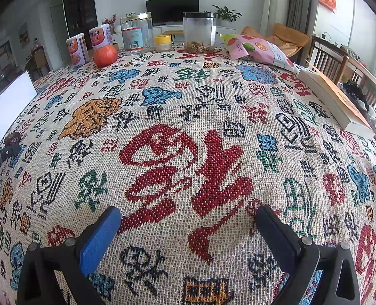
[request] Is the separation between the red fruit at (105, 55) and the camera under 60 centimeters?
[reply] Yes
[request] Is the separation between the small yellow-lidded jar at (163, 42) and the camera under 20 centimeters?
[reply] No
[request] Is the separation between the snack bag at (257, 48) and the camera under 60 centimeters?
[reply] Yes
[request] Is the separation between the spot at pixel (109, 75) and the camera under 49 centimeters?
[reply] Yes
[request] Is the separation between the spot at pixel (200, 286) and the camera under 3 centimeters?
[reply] No
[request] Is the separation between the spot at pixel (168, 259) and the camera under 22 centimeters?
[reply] Yes
